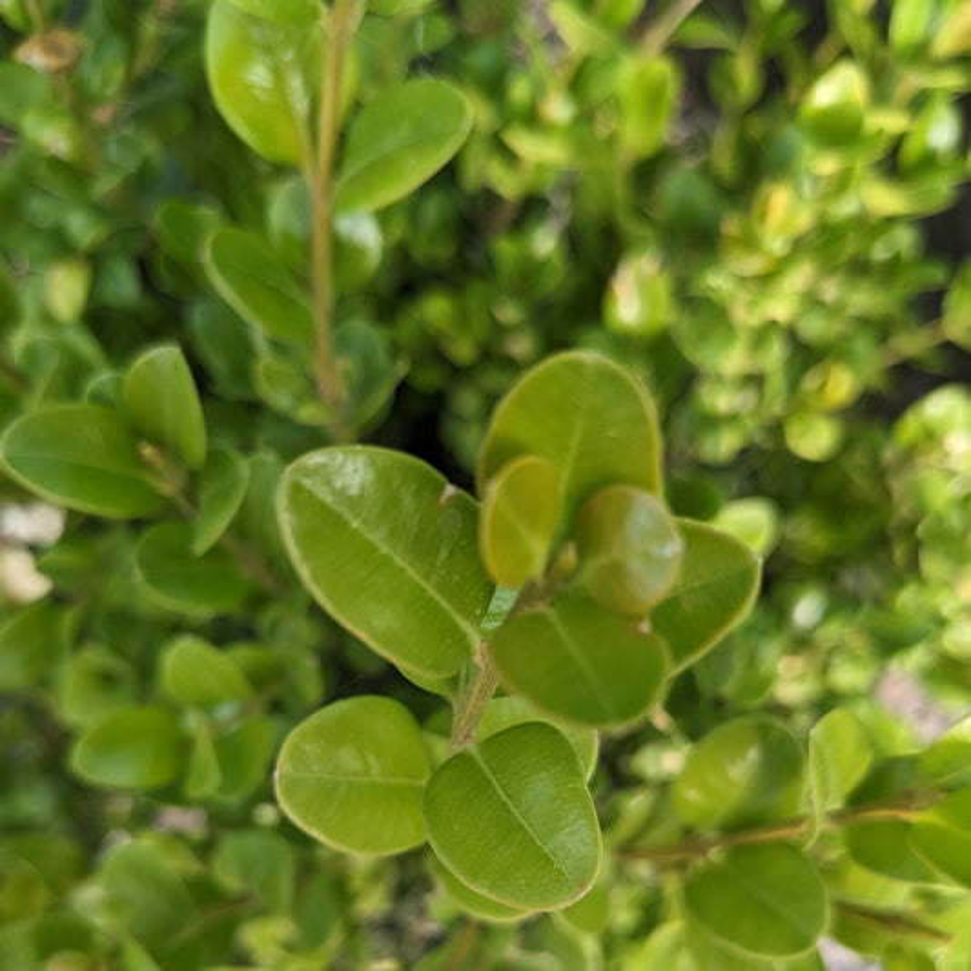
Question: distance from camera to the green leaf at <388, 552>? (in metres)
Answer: 0.125 metres

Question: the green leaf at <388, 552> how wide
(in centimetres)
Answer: 1.5 centimetres

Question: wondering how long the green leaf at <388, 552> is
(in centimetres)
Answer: 2.2 centimetres

